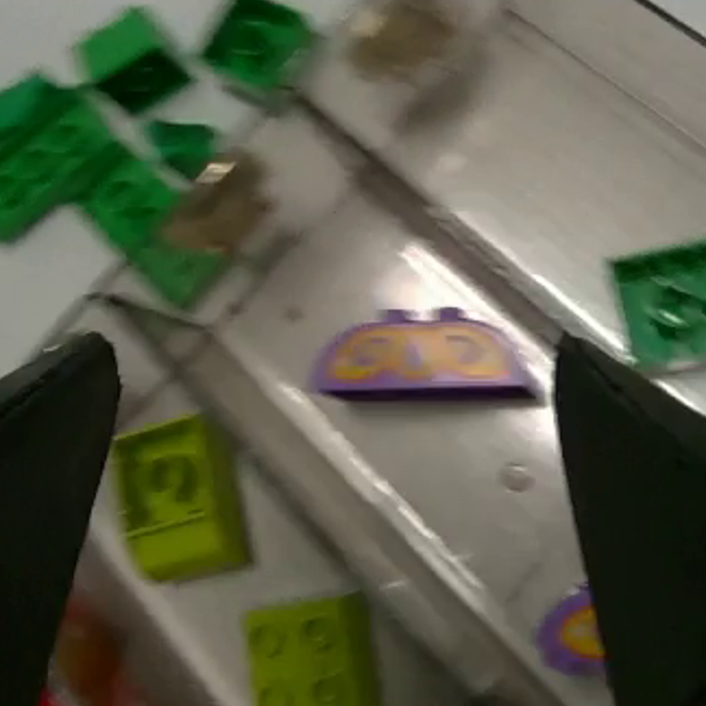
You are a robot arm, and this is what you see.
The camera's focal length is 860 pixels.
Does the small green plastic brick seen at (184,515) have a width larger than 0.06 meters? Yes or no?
No
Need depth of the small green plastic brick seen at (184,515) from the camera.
0.263 meters or so.
